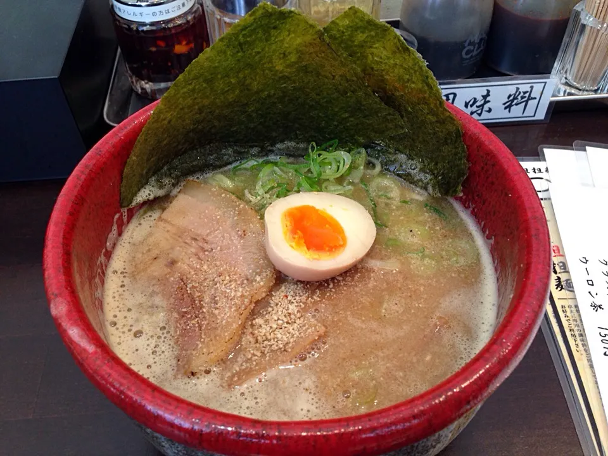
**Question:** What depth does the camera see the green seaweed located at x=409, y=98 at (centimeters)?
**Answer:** Relative to the camera, the green seaweed located at x=409, y=98 sits at a depth of 39.0 cm.

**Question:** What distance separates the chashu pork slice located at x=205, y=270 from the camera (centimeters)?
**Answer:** From the viewpoint of this photo, the chashu pork slice located at x=205, y=270 is 38.7 cm away.

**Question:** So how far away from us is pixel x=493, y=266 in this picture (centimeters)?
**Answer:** The depth of pixel x=493, y=266 is 38.8 cm.

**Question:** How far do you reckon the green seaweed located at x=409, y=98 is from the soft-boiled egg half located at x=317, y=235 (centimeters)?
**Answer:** The estimated distance from the soft-boiled egg half located at x=317, y=235 to the green seaweed located at x=409, y=98 is 7.8 cm.

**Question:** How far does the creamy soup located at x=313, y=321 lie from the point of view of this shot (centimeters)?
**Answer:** Relative to the camera, the creamy soup located at x=313, y=321 sits at a depth of 36.8 cm.

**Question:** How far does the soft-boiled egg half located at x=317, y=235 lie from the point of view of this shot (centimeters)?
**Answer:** The soft-boiled egg half located at x=317, y=235 appears at a camera distance of 38.3 cm.

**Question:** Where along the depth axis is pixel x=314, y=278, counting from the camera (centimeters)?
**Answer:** Pixel x=314, y=278 lies at roughly 37.6 cm from the camera.

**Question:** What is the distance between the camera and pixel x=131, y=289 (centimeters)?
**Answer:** Measured from the camera, pixel x=131, y=289 is 38.3 cm away.

